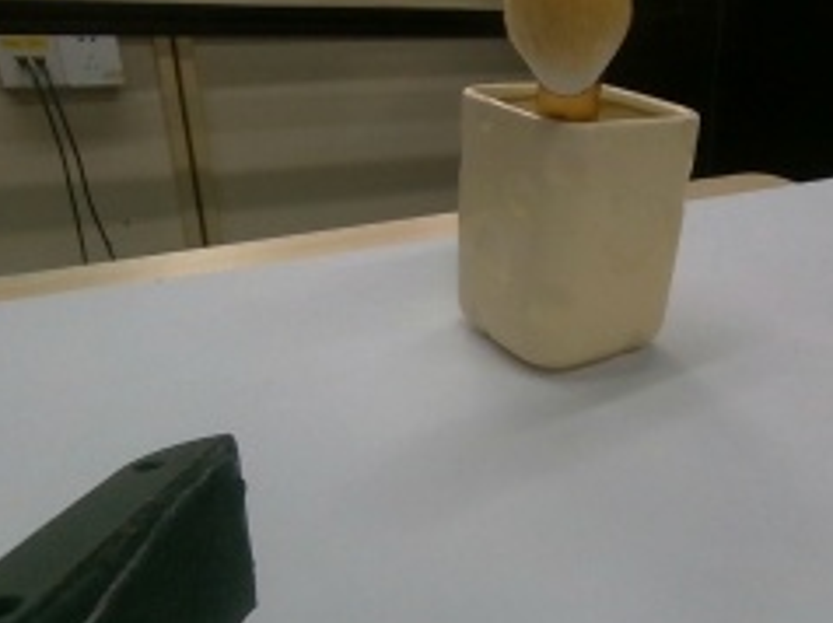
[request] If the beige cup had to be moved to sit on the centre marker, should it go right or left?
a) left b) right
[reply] a
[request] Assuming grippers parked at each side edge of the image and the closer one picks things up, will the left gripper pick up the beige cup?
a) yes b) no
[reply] b
